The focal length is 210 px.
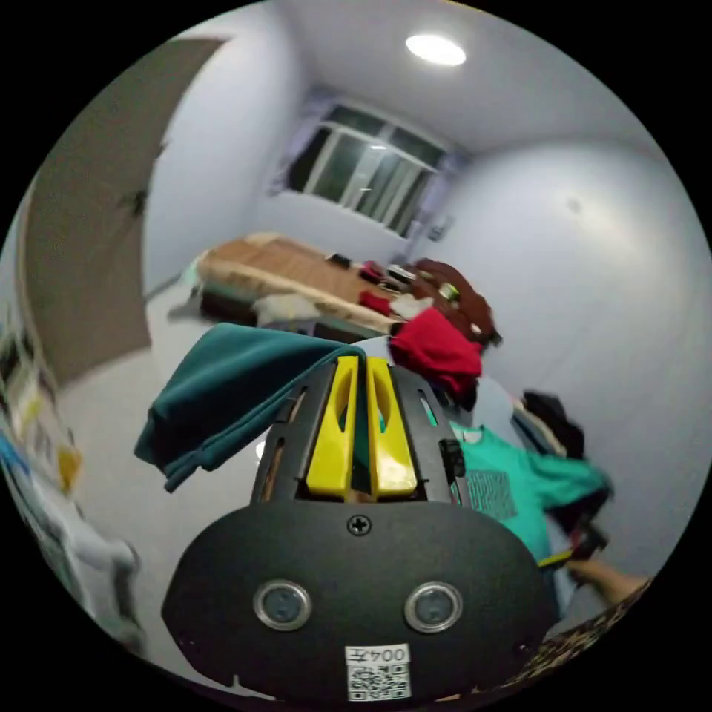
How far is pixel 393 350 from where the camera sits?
81.1cm

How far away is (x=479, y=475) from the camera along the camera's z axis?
510 millimetres
